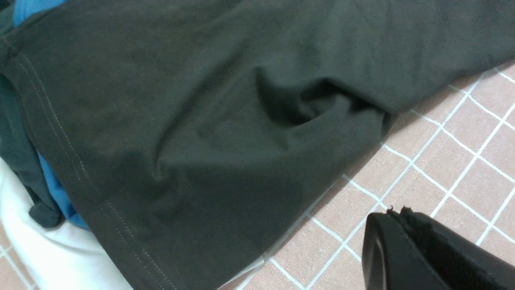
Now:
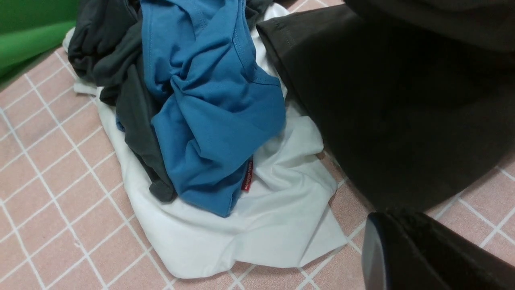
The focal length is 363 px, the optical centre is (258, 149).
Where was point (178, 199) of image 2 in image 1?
[66, 224]
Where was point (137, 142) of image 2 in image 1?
[12, 155]
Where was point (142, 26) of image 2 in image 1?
[14, 13]
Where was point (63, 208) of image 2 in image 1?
out of view
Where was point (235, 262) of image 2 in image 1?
out of view
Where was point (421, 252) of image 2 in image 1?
on the gripper
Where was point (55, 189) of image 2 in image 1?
out of view
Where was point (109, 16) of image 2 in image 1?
out of view
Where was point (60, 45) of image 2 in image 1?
out of view
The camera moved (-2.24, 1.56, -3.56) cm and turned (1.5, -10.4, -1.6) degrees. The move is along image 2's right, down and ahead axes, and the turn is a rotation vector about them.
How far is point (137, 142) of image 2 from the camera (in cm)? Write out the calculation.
Match in image 1: (12, 155)
Lens distortion: small
Without the rotation = (12, 155) rotated by (-1.5, 10.4, 1.6) degrees = (98, 158)
Disparity in x = 98 - 137 = -39 px
Pixels from centre = 98 - 258 = -160 px
Depth = (focal length * move right - pixels from centre * move ahead) / disparity = (363 * (-2.24) - (-160) * (-3.56)) / (-39) = (-813.12 - 569.6) / (-39) = -1382.72 / (-39) = 35.5 cm
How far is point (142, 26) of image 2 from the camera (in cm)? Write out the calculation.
Match in image 1: (14, 13)
Lens distortion: small
Without the rotation = (14, 13) rotated by (-1.5, 10.4, 1.6) degrees = (105, 31)
Disparity in x = 105 - 142 = -37 px
Pixels from centre = 105 - 258 = -153 px
Depth = (focal length * move right - pixels from centre * move ahead) / disparity = (363 * (-2.24) - (-153) * (-3.56)) / (-37) = (-813.12 - 544.68) / (-37) = -1357.8 / (-37) = 36.7 cm
